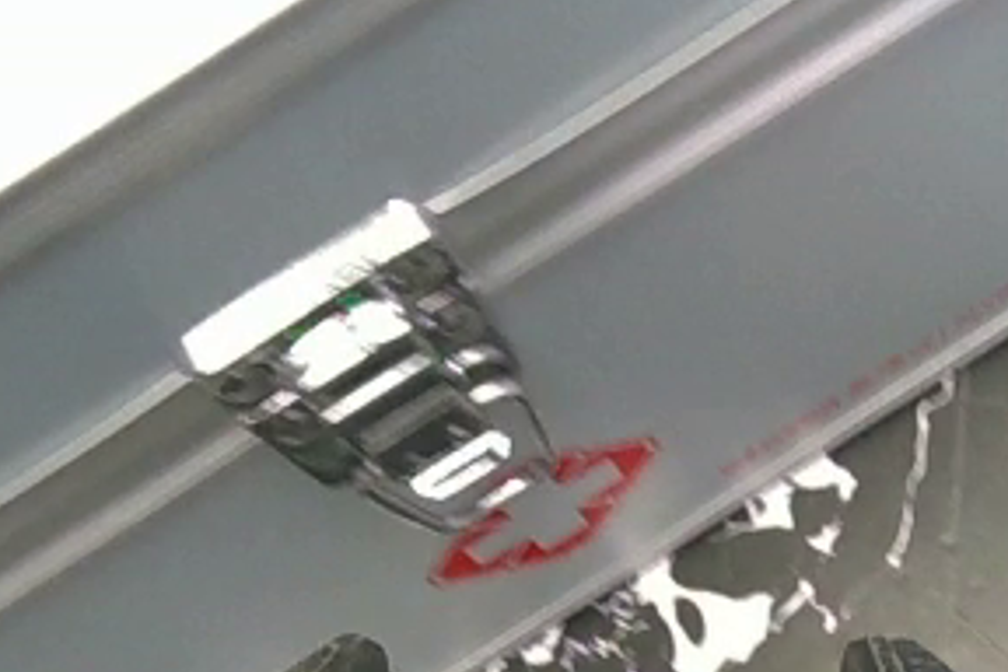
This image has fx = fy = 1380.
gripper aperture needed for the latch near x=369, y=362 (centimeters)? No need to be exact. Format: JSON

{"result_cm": 3}

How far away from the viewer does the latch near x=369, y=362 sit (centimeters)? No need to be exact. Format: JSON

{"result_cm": 14}

